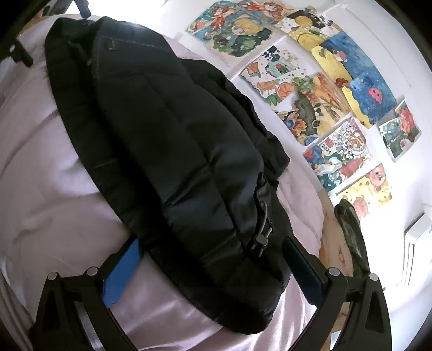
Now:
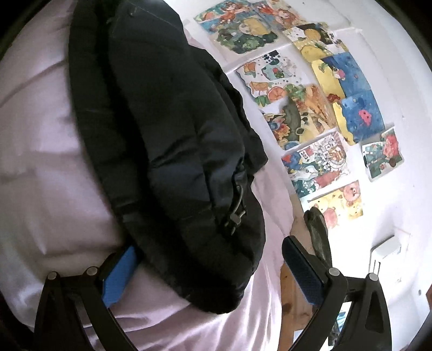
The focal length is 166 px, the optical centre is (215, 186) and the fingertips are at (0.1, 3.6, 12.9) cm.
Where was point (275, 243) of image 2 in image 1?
[307, 245]
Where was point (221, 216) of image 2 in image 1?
[247, 240]
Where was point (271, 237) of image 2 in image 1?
[303, 240]
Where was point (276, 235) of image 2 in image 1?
[308, 237]
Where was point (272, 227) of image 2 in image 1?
[302, 230]
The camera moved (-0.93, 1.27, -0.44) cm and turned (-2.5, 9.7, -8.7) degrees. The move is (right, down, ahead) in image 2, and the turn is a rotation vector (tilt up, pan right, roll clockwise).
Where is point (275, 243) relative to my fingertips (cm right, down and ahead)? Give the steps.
Match in image 1: (307, 245)
Lens distortion: too large to triangulate
Estimated depth ≈ 30.3 cm
Right of the camera ≈ 12.0 cm
Down from the camera ≈ 11.3 cm
From the fingertips = (right, down, depth) − fingertips = (12.0, 11.3, 30.3) − (0.1, 3.6, 12.9) = (11.9, 7.7, 17.4) cm
Between the fingers? no
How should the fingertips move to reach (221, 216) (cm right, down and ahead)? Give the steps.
Match in image 1: (247, 240)
Lens distortion: too large to triangulate
Estimated depth ≈ 12.4 cm
Right of the camera = (x − centre x) × depth / focal length = (221 − 215) × 12.4 / 166 = 0.4 cm
Down from the camera = (y − centre y) × depth / focal length = (216 − 186) × 12.4 / 166 = 2.2 cm
From the fingertips = (right, down, depth) − fingertips = (0.4, 2.2, 12.4) − (0.1, 3.6, 12.9) = (0.3, -1.4, -0.5) cm
Between the fingers? maybe
